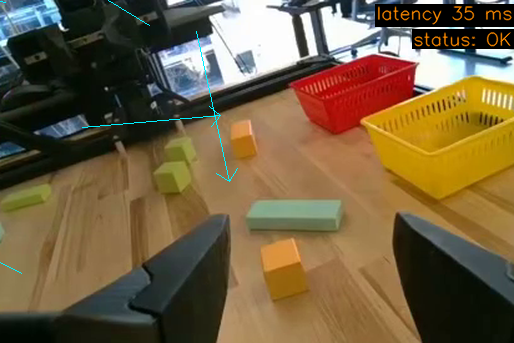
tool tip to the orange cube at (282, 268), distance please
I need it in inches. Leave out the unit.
7.6
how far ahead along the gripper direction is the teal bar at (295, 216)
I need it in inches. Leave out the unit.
9.2
